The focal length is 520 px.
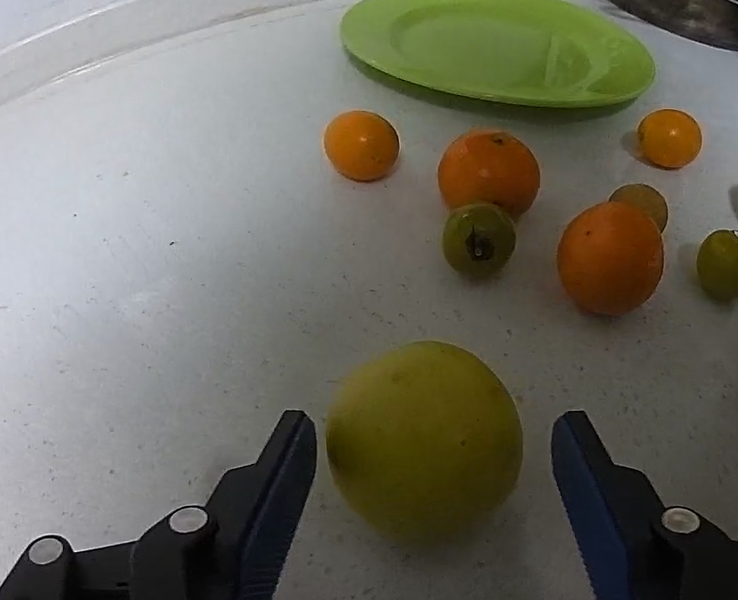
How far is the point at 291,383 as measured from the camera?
0.554ft

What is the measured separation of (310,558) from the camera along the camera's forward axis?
132 millimetres

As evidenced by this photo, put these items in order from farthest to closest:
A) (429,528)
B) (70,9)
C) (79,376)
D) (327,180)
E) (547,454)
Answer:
1. (70,9)
2. (327,180)
3. (79,376)
4. (547,454)
5. (429,528)

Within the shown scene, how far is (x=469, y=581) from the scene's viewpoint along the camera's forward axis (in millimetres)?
125

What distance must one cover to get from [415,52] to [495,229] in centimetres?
19.7

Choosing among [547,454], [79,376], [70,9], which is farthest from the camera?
[70,9]

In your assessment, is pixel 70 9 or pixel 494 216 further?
pixel 70 9

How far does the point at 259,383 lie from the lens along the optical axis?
0.17 meters

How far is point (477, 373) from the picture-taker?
4.65 inches

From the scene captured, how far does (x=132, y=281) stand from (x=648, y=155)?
0.850ft

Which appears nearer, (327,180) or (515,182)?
(515,182)

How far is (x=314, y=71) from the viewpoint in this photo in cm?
31.2

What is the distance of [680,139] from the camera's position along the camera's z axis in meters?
0.22

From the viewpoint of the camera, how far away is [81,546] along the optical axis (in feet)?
0.43

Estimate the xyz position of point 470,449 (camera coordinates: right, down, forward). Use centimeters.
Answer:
(2.2, 3.3, 10.7)

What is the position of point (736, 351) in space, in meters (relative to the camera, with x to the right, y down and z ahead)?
(0.145, 0.022, 0.166)

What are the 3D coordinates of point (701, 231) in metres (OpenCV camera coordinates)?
(0.160, -0.033, 0.210)

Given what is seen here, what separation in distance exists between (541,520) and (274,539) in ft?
0.29

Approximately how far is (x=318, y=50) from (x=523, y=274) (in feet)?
0.78

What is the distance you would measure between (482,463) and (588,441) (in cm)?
2.5

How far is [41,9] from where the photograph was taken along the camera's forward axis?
31.0 centimetres

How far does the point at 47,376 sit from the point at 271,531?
0.457ft

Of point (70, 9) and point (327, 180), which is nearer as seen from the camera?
point (327, 180)
